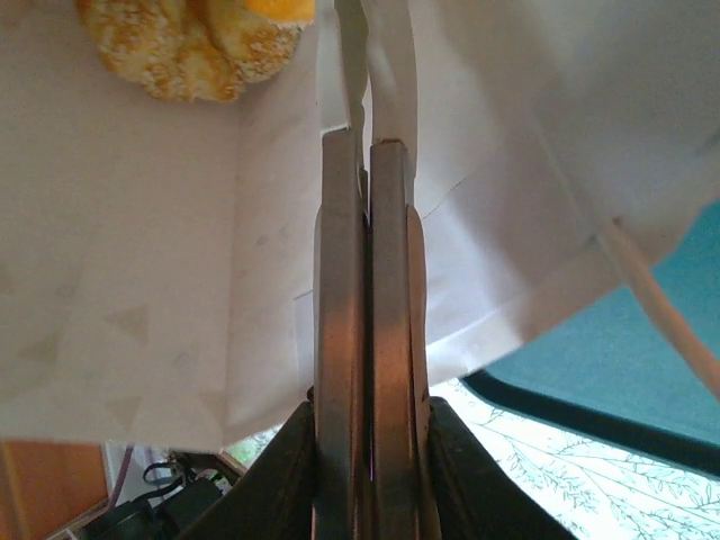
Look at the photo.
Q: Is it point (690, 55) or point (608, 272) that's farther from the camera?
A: Point (608, 272)
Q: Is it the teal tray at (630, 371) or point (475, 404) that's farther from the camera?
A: Point (475, 404)
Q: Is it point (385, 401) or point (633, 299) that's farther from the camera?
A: Point (633, 299)
